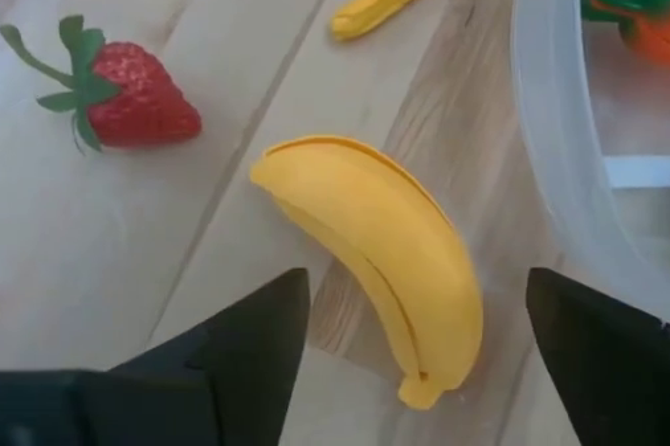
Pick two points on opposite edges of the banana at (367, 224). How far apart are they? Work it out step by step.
Physical span ≈ 8.6 cm
Endpoints: (307, 136), (468, 374)
Span in pixels = √((468 − 307)² + (374 − 136)²) = 287 px
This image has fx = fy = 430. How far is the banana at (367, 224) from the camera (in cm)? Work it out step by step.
Distance = focal length × physical span ÷ span in pixels = 430 × 8.6 ÷ 287 = 12.9 cm
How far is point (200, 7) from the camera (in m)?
0.16
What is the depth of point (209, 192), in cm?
14.8
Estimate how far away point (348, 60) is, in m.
0.16
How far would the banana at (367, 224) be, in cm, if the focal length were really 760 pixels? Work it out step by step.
Distance = focal length × physical span ÷ span in pixels = 760 × 8.6 ÷ 287 = 22.8 cm
